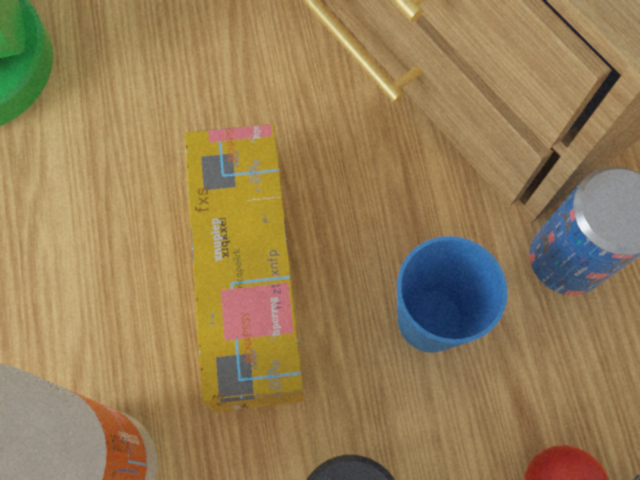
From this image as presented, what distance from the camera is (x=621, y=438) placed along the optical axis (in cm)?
59.5

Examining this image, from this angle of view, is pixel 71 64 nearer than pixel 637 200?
No

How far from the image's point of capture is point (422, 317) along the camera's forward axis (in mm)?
620

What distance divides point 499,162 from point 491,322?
0.147 meters

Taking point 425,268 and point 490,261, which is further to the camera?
point 425,268

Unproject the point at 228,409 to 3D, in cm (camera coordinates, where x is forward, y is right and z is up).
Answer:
(59.2, -7.1, -13.2)

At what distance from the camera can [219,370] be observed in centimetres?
53.7

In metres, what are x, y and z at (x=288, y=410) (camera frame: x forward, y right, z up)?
(0.599, -0.025, -0.135)

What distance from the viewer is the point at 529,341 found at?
61.9 centimetres

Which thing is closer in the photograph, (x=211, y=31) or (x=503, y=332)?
(x=503, y=332)

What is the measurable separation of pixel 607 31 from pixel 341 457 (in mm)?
299

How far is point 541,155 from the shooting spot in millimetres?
550

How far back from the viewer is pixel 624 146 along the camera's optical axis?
638 millimetres

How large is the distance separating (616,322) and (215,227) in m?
0.336

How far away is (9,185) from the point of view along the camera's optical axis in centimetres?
65.7

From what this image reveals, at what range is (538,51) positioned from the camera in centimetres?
47.3

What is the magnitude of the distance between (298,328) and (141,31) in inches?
12.50

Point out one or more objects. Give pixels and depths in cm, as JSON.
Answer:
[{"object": "cup", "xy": [449, 294], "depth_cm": 62.1}, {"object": "can", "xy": [590, 233], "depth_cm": 52.1}]
